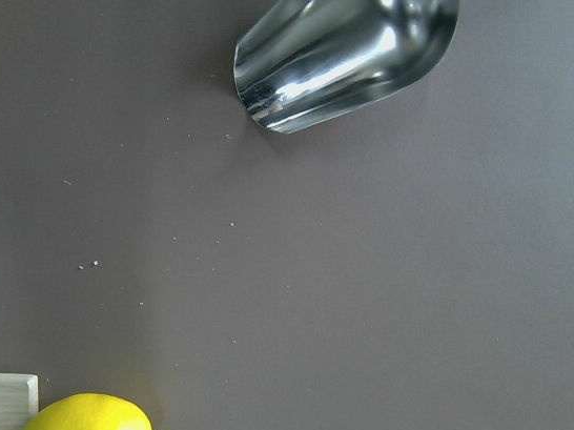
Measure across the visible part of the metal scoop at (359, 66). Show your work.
True span ~ 13.2 cm
Edges: (233, 66), (434, 66)
Apparent span = 434 - 233 = 201 px
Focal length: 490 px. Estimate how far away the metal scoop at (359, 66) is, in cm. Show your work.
Distance from the camera = focal length * true span / apparent span = 490 * 13.2 / 201 = 32.2 cm
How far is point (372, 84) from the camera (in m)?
0.324
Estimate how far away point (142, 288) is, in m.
0.359
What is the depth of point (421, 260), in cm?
36.4
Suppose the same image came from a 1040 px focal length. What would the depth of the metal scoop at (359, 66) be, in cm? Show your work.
Distance from the camera = focal length * true span / apparent span = 1040 * 13.2 / 201 = 68.3 cm
